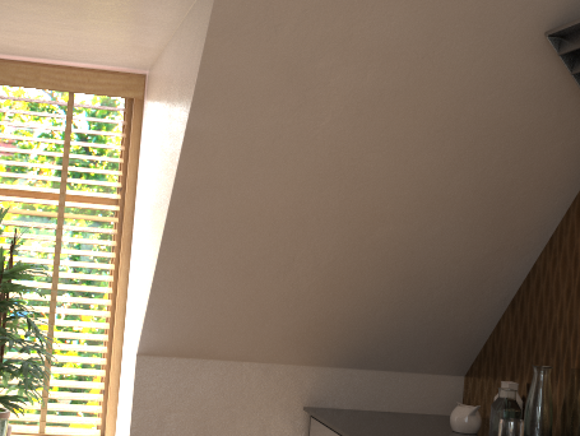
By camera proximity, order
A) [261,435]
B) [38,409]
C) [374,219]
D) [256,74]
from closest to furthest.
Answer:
[256,74], [374,219], [261,435], [38,409]

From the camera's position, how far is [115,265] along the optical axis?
4.71 m

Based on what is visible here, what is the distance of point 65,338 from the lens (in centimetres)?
455

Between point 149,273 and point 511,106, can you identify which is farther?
point 149,273

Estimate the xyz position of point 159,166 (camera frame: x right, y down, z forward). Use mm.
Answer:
(-444, -176, 3833)

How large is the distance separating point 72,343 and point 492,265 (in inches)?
72.5

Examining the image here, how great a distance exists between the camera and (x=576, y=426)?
11.3 ft

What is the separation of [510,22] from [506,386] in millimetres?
1339

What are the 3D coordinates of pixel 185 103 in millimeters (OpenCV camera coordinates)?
(-305, -333, 3281)

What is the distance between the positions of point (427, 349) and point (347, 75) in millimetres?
1427

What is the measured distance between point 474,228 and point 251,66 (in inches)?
40.4

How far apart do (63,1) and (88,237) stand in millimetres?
1516

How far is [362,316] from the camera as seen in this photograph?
4004mm

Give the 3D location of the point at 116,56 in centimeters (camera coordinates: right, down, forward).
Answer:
(-67, -62, 432)

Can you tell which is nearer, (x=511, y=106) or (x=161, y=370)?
(x=511, y=106)

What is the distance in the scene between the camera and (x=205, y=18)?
9.86ft

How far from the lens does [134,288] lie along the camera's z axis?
4.38 metres

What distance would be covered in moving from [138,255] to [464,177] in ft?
4.70

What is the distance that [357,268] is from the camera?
3789mm

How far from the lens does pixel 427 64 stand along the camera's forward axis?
3.12m

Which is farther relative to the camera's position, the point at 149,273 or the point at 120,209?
the point at 120,209

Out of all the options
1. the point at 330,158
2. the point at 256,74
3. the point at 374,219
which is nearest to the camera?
the point at 256,74

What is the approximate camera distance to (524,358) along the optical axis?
385 centimetres
